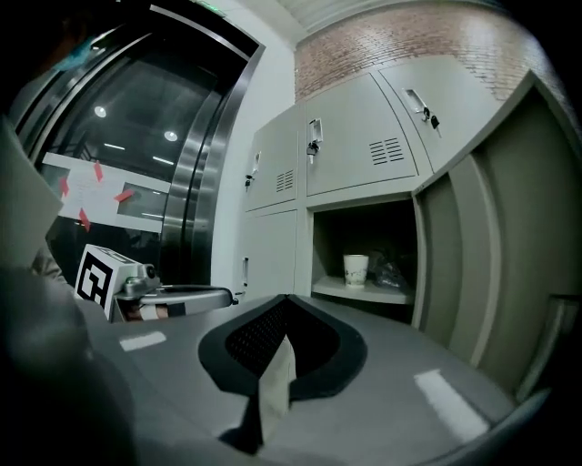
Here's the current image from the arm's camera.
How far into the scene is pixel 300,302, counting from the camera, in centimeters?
9 cm, roughly.

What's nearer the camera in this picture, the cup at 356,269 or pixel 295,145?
That would be the cup at 356,269.

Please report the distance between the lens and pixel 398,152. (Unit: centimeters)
The depth is 23 cm.

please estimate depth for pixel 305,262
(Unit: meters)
Maybe 0.34 m.

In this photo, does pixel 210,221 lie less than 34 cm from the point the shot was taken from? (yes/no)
No.

